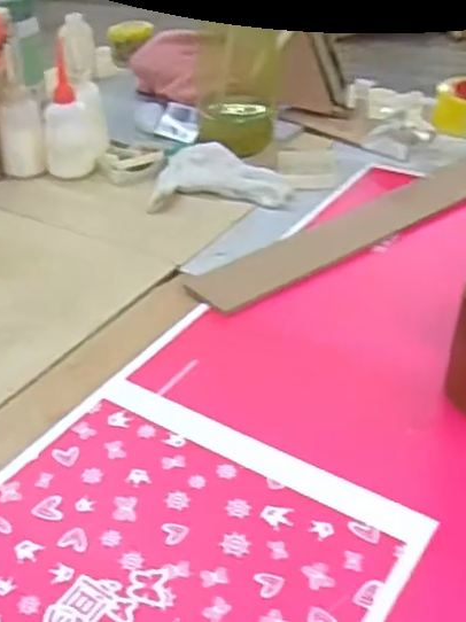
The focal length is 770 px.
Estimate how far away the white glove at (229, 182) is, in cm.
95.4
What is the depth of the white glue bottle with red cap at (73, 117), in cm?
100.4
